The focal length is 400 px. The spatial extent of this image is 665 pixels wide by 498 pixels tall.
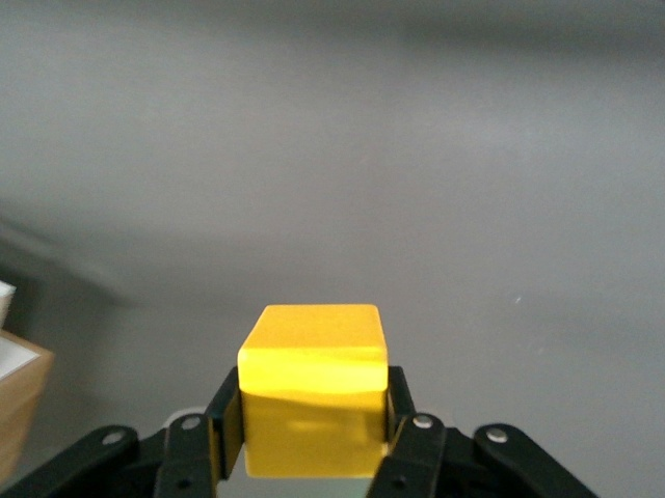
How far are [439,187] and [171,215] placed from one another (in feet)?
1.193

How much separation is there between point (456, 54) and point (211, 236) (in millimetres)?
393

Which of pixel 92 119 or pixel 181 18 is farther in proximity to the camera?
pixel 92 119

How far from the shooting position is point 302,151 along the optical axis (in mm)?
522

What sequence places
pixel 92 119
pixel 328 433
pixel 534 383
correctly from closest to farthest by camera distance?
pixel 328 433 → pixel 92 119 → pixel 534 383

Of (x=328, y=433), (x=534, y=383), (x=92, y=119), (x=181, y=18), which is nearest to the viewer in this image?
(x=328, y=433)

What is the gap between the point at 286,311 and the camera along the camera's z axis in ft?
0.563

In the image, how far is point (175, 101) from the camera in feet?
1.688

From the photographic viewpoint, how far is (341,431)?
13.2 centimetres

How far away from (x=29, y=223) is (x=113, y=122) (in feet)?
0.655

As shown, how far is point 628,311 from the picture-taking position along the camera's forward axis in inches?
21.76

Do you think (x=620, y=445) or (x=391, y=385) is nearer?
(x=391, y=385)

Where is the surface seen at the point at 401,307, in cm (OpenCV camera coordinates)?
(9.4, 8.1, 57.1)

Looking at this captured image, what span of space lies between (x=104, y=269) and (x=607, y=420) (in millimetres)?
780

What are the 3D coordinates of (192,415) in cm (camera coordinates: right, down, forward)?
(-4.3, 5.0, 12.1)

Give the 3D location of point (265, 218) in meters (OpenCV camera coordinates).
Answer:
(-0.095, -0.044, 0.548)

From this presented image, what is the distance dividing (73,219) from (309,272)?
1.124 ft

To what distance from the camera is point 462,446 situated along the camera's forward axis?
0.110 meters

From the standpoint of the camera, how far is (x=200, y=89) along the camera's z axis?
0.509 m

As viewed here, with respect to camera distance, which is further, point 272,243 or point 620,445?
point 620,445

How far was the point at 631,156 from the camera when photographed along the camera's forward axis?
49.9cm

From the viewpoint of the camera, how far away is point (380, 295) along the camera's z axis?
0.567m
